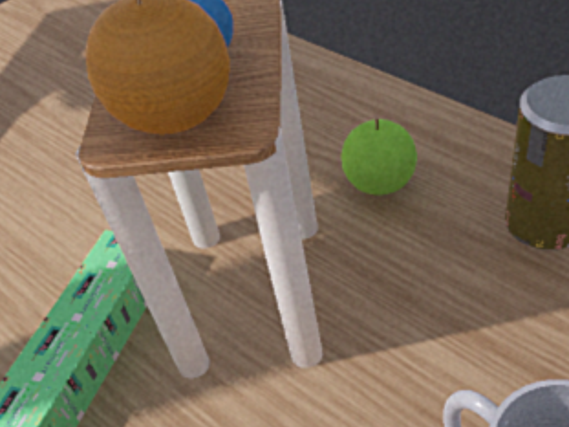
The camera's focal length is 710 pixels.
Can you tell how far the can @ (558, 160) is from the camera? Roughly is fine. 48 cm.
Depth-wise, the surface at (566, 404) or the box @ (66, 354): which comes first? The surface at (566, 404).
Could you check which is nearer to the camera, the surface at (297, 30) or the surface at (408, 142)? The surface at (408, 142).
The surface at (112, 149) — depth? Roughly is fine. 38 cm.
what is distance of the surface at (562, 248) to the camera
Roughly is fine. 54 cm.
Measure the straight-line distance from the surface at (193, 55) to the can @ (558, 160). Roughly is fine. 27 cm.
